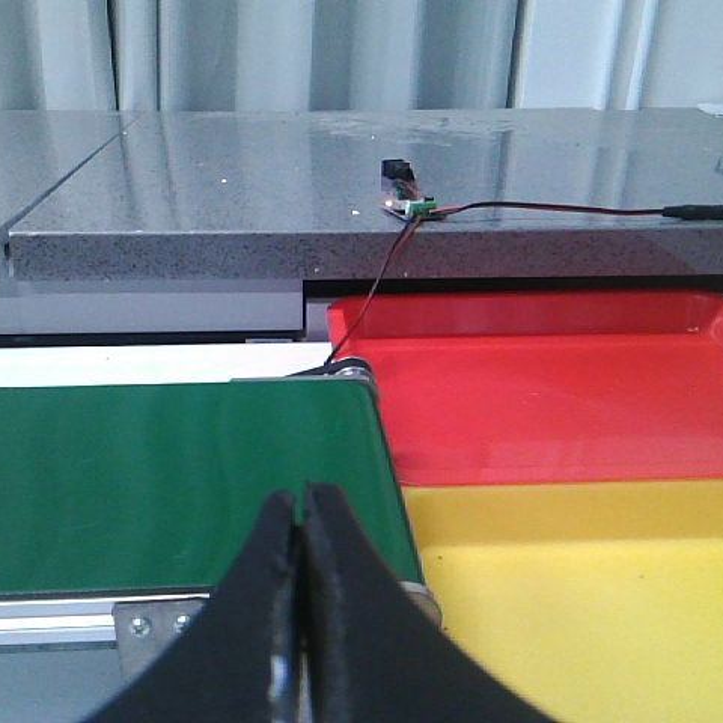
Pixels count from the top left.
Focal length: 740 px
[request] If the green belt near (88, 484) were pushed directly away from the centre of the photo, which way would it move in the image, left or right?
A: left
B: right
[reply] A
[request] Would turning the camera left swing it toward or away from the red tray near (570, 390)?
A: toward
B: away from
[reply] B
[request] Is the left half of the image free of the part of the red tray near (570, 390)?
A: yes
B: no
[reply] A
